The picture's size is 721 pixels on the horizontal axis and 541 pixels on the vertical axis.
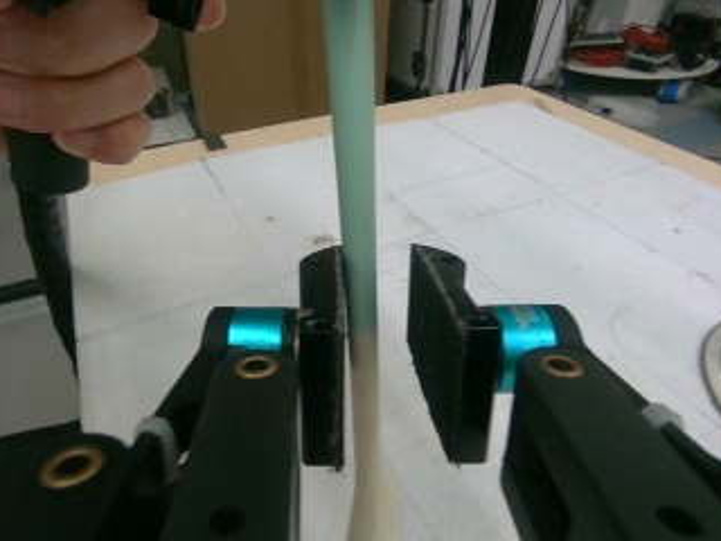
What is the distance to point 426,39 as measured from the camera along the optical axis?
204.2 centimetres

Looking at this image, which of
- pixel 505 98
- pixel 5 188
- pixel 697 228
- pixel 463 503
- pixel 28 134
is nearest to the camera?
pixel 28 134

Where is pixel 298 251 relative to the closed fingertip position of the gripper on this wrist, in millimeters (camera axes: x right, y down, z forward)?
(-45, -22, 233)

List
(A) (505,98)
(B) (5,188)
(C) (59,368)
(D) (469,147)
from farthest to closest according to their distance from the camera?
(B) (5,188) > (C) (59,368) > (A) (505,98) > (D) (469,147)

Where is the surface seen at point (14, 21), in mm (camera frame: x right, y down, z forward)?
(-94, -68, 126)

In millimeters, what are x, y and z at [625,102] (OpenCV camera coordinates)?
(1334, -850, 2563)

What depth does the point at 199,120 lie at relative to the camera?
189.0cm

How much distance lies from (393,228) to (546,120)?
0.957ft

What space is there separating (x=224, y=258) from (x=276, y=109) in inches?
67.53

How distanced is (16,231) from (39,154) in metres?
1.571

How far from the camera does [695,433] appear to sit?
236mm

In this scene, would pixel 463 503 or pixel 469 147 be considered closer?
pixel 463 503

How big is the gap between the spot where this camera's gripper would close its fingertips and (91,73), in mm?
111

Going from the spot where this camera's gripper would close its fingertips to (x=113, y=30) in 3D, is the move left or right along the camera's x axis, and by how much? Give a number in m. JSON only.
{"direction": "left", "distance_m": 0.072}

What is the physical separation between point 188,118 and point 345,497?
2.079 metres

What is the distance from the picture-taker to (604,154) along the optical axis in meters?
0.484

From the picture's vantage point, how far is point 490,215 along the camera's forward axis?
38.9cm

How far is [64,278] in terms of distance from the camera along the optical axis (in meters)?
0.316

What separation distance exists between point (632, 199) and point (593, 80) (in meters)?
2.756

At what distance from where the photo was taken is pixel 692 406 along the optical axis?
249 millimetres

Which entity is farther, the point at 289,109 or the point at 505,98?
the point at 289,109

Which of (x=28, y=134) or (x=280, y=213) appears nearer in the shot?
(x=28, y=134)

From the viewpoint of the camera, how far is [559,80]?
2.679 meters

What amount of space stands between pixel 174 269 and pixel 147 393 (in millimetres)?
106

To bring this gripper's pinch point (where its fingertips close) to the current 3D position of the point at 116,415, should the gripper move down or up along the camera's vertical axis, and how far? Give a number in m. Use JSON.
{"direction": "down", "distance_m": 0.063}

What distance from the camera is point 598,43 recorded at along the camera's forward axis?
8.655 ft

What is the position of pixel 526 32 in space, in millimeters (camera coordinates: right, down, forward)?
(428, -619, 1300)
